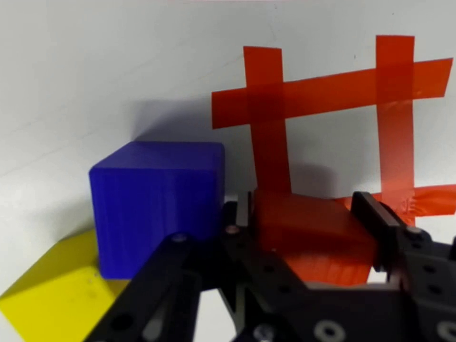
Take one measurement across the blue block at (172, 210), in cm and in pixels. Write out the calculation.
True span ~ 5.0 cm
Endpoints: (93, 210), (220, 210)
Span in pixels = 220 - 93 = 127 px
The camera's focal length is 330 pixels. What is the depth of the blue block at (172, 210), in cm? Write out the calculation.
Distance from the camera = focal length * true span / span in pixels = 330 * 5.0 / 127 = 13.0 cm
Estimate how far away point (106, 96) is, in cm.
16.3
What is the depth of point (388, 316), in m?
0.081
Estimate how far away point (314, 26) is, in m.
0.153
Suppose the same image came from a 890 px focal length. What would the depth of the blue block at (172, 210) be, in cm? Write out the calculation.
Distance from the camera = focal length * true span / span in pixels = 890 * 5.0 / 127 = 35.0 cm
